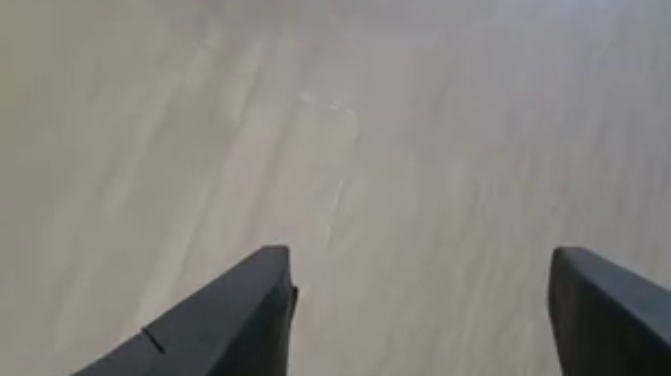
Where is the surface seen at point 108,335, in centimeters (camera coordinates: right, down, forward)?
(-7.5, 4.8, 23.4)

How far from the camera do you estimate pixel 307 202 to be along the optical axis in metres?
0.262

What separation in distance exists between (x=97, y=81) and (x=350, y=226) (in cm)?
11.6

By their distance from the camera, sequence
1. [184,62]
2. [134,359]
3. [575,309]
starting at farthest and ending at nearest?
[184,62] > [575,309] > [134,359]

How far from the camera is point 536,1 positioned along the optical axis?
0.316m

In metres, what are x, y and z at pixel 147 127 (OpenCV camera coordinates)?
(-0.072, -0.023, 0.270)

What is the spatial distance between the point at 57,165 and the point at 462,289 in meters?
0.154

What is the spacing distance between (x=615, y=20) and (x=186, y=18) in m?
0.190

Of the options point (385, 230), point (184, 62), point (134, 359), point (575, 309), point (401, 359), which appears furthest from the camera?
point (184, 62)

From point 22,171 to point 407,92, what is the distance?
150 mm

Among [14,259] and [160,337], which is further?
[14,259]

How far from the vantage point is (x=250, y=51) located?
0.290m

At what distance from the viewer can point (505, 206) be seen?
268mm

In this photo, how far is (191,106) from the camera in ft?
0.907

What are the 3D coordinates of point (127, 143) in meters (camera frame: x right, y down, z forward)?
(-0.078, -0.017, 0.267)

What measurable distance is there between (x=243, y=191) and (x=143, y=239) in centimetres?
4.0

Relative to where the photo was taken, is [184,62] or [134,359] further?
[184,62]

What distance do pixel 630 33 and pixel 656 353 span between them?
27.2cm

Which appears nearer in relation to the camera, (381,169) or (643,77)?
(381,169)

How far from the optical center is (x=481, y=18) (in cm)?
30.9

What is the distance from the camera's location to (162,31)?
291 mm

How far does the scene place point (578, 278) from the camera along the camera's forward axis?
92 millimetres

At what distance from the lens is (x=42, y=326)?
234 millimetres
